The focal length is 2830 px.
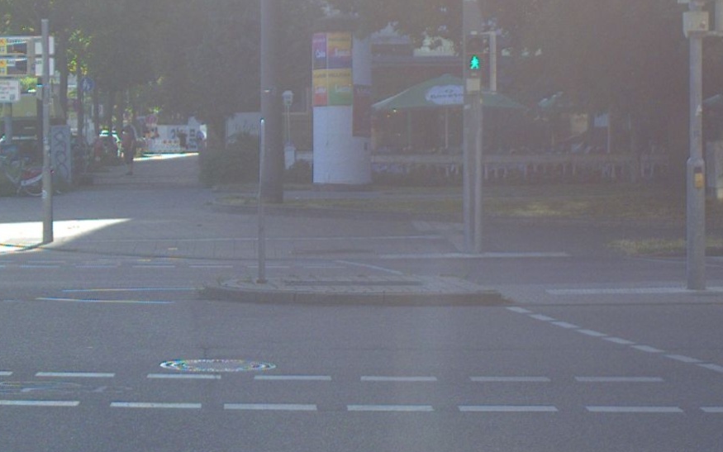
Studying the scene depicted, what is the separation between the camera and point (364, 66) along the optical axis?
66347 mm

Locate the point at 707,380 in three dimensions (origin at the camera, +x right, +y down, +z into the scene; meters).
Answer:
(2.23, 0.99, 18.45)

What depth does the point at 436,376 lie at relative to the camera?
60.7ft

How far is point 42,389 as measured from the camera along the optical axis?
17319mm

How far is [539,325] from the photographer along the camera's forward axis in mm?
22525

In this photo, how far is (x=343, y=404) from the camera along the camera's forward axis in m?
16.8

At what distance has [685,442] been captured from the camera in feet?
49.4

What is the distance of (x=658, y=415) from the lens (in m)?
16.4

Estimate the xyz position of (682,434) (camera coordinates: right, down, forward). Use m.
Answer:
(1.74, 1.12, 15.47)

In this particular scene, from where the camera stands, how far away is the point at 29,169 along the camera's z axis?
6660cm

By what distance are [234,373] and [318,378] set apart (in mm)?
612

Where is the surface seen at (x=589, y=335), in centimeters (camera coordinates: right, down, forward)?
(172, 82, 2158)

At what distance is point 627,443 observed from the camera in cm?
1498
